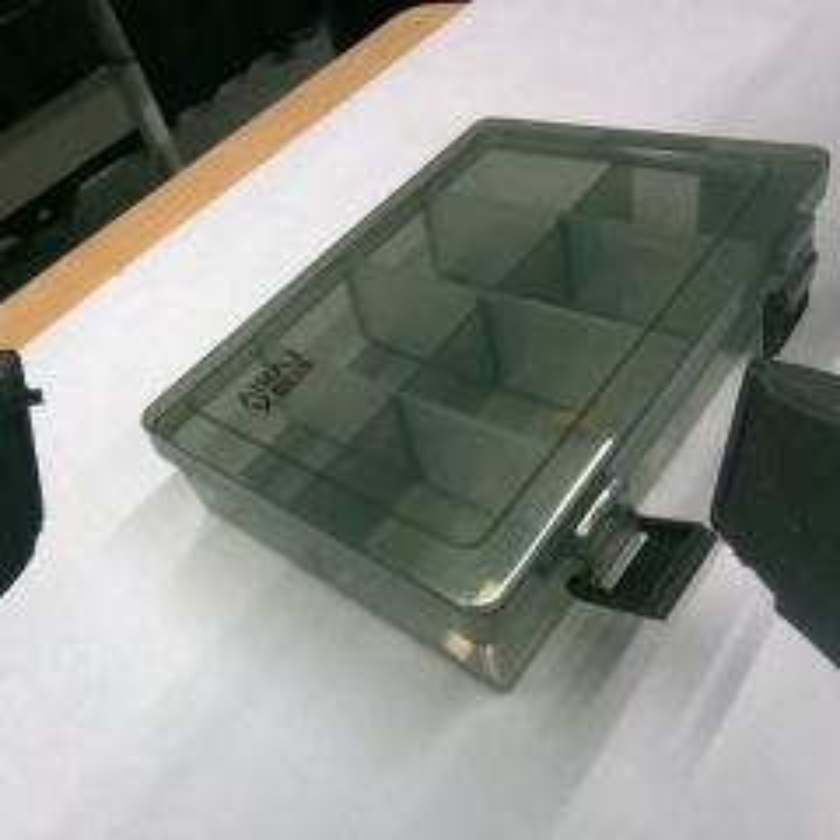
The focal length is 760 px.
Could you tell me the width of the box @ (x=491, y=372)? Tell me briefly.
Edge to edge, the box @ (x=491, y=372) spans 20.7 centimeters.

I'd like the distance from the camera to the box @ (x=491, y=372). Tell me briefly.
The box @ (x=491, y=372) is at a depth of 25.6 centimeters.

